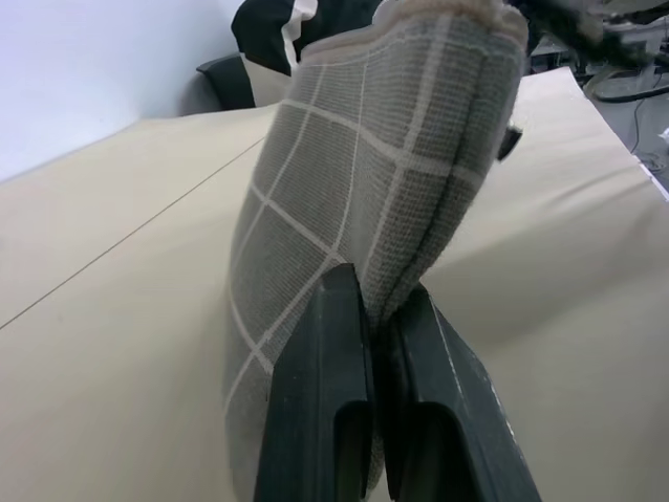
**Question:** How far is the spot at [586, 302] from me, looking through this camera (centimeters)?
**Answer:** 19.0cm

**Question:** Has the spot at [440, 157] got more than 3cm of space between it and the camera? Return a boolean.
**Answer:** true

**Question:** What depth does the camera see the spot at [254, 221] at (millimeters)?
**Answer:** 171mm

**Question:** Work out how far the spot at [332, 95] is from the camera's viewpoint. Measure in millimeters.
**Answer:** 135mm

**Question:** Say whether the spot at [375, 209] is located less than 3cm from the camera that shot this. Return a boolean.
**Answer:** false

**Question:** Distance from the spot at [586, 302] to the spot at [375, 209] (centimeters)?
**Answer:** 16.5cm

